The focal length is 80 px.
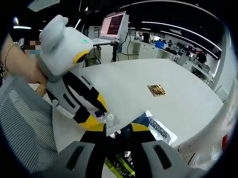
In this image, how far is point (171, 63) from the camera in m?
0.680

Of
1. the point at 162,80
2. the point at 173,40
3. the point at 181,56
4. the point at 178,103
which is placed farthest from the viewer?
the point at 173,40

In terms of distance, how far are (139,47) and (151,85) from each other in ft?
11.895

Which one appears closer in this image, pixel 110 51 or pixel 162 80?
pixel 162 80

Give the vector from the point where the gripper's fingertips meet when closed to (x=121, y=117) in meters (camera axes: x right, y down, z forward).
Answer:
(-0.004, 0.013, 0.058)

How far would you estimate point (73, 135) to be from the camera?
0.434 feet

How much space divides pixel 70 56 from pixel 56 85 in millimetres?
53

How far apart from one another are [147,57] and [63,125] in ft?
9.460

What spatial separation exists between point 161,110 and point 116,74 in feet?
0.801

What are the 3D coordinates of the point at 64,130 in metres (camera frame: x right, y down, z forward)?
(-0.127, 0.098, 0.136)

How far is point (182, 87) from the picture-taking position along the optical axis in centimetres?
32.3

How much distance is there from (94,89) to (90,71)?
0.244 metres

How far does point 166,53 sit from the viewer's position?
211.9 cm

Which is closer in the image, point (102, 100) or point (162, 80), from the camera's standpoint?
point (102, 100)

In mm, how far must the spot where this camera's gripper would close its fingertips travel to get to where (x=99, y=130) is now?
54

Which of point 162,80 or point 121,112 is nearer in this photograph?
point 121,112

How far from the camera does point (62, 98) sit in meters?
0.099

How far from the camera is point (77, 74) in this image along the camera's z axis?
13.7 centimetres

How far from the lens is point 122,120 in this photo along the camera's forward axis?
177 mm

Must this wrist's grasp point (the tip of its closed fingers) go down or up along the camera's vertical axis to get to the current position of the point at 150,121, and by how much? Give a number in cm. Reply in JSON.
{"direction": "down", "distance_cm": 2.5}

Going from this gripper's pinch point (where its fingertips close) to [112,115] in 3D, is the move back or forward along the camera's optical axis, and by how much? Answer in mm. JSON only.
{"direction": "forward", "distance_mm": 58}

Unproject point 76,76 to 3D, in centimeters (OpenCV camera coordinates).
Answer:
(-7.9, -2.5, 13.4)

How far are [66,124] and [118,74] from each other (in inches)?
11.28

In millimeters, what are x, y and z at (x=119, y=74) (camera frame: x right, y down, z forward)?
(9, -72, 364)

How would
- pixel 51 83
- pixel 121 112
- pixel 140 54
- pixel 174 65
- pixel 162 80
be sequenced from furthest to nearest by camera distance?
pixel 140 54 → pixel 174 65 → pixel 162 80 → pixel 121 112 → pixel 51 83

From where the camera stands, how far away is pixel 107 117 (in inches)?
7.09

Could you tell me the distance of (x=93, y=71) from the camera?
1.212ft
